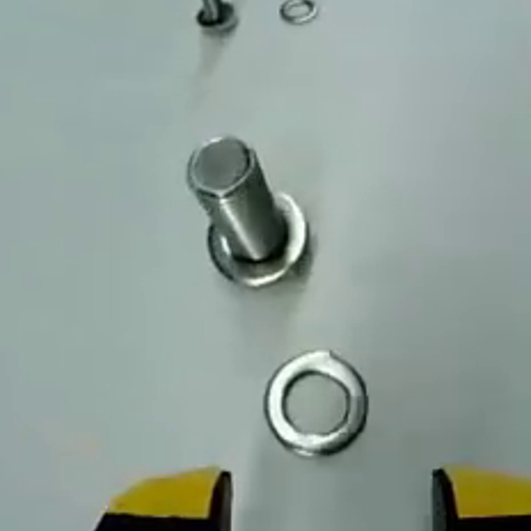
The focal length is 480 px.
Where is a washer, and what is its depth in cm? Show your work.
Location: (321, 362)
Edge pixels: (293, 358), (339, 450)
Apparent span = √((339 − 293)² + (450 − 358)²) = 103 px
Physical span ≈ 3.7 cm
Distance from the camera = focal length × physical span / apparent span = 480 × 3.7 / 103 = 17.2 cm
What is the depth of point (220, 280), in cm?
18.3
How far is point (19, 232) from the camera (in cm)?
19.6
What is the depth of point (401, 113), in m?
0.20
